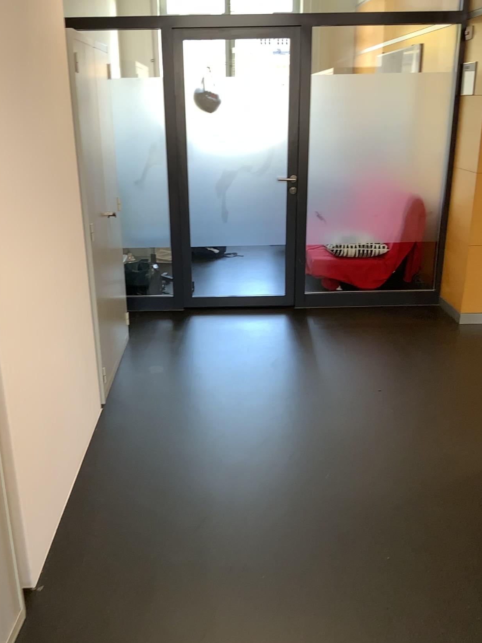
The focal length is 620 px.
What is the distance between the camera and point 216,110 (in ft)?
14.9

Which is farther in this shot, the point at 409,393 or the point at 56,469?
the point at 409,393

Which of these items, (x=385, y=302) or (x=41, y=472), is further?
(x=385, y=302)

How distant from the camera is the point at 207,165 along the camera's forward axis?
467cm

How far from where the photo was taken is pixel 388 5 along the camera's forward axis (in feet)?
15.3

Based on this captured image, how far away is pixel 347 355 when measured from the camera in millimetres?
4041

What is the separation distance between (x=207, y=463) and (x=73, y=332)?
86 centimetres

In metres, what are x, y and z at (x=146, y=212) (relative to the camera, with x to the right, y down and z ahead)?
(-0.73, -0.84, 4.75)

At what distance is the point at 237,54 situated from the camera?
14.5 ft

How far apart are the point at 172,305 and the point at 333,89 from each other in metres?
1.99

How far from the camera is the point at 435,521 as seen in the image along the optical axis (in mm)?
2455

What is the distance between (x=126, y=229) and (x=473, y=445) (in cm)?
295

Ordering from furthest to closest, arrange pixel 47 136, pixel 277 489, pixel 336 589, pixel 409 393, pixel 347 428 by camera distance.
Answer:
1. pixel 409 393
2. pixel 347 428
3. pixel 277 489
4. pixel 47 136
5. pixel 336 589

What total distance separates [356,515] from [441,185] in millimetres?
3014

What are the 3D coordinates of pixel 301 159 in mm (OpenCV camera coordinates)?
(449, -1205, 4628)

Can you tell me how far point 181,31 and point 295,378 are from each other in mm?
2575

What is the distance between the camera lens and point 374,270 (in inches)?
192

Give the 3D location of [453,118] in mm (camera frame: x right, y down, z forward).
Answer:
(1519, -1451, 4472)

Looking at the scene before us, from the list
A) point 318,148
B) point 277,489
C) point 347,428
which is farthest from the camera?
point 318,148

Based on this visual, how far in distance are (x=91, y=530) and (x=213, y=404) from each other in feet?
3.75

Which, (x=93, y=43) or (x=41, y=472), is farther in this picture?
(x=93, y=43)

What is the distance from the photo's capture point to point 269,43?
14.4 ft

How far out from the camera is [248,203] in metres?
4.78
